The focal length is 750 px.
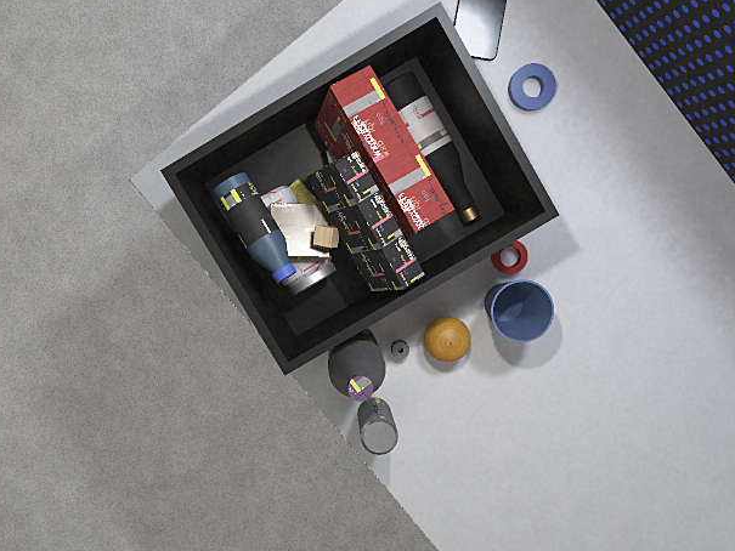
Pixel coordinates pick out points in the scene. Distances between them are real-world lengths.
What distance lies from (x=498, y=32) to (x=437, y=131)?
0.188 m

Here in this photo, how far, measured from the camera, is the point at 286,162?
1137mm

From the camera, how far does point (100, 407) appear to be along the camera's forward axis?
6.763 feet

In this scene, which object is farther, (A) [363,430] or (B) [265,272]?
(B) [265,272]

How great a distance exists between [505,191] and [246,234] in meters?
0.382

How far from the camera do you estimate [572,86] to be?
1.154m

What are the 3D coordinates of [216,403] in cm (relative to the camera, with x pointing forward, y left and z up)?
(207.7, 42.5, -36.1)

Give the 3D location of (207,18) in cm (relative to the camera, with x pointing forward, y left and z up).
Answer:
(200.5, 43.2, 69.1)

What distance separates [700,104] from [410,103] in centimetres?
41.9

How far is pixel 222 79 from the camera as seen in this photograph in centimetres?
201.8

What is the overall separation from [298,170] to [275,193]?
12.1 centimetres

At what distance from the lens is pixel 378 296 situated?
3.476ft

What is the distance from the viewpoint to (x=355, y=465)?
210.9 centimetres

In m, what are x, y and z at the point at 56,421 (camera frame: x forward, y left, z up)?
(2.058, 0.877, -0.413)

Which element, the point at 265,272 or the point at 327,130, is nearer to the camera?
the point at 327,130

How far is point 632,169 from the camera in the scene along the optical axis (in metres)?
1.167

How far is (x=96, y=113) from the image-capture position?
6.584 ft

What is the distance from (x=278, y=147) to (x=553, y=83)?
42.2cm

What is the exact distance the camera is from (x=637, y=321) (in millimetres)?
1184

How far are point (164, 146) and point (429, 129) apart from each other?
3.757 ft
